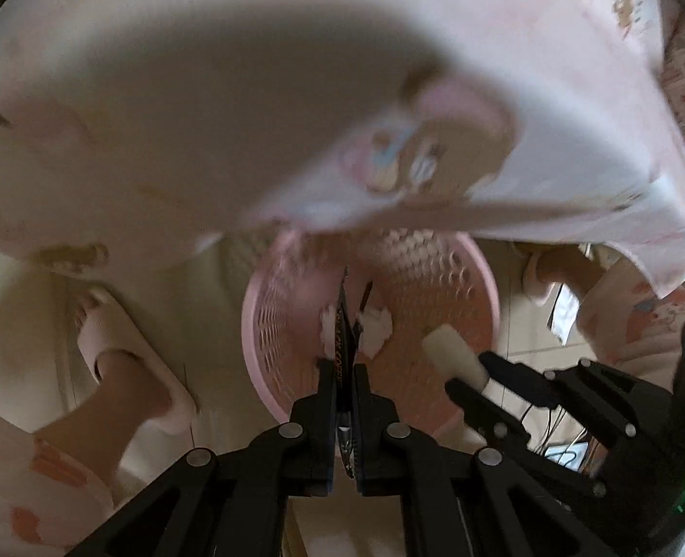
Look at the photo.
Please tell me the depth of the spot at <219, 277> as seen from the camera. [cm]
about 42.1 centimeters

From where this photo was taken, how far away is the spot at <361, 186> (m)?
about 0.103 meters

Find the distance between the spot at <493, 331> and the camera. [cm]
about 26.8 centimeters

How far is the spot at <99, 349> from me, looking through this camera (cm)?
about 30.7 centimeters

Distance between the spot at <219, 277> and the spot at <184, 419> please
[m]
about 0.231 meters

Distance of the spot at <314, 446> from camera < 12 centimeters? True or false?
true

